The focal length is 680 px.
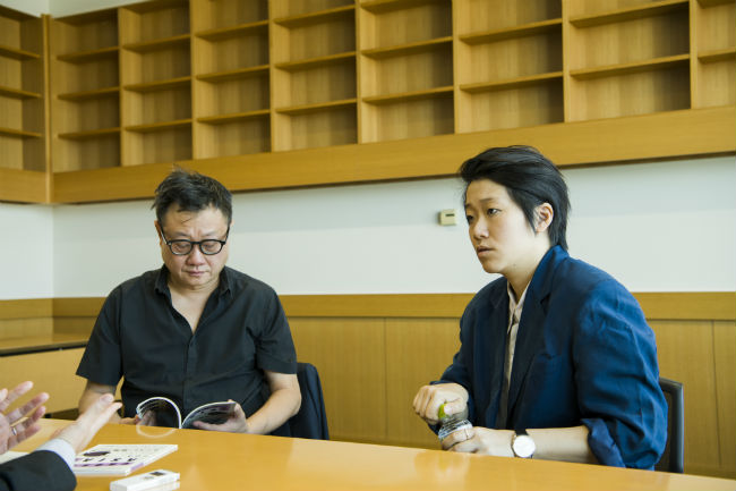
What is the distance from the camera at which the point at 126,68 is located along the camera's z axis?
504cm

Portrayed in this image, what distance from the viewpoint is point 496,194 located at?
167 centimetres

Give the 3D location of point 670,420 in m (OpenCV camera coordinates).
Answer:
(0.64, 0.37, 1.43)

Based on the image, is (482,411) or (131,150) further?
(131,150)

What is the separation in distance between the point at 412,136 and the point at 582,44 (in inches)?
45.4

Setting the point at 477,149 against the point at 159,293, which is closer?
the point at 159,293

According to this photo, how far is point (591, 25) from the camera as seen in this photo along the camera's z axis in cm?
384

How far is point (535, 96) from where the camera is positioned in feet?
13.3

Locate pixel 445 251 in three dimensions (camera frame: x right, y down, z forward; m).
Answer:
(0.48, 0.04, 4.20)

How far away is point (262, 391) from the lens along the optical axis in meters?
2.18

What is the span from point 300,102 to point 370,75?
0.59 metres

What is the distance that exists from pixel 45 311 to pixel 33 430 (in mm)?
4234

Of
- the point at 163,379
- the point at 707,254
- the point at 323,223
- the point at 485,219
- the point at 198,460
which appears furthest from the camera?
the point at 323,223

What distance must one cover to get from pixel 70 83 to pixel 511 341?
15.8ft

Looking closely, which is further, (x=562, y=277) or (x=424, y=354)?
(x=424, y=354)

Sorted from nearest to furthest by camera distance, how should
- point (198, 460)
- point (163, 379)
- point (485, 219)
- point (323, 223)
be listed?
point (198, 460)
point (485, 219)
point (163, 379)
point (323, 223)

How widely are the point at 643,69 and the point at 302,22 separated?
2.18m

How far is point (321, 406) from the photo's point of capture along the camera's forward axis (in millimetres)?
2146

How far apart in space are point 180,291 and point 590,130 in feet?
8.03

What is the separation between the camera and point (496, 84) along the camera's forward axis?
3.93 meters

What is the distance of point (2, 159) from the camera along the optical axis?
5223 mm

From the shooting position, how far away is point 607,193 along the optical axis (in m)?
3.82

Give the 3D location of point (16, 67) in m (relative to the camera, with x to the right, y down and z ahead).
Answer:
(-2.74, -1.39, 5.27)
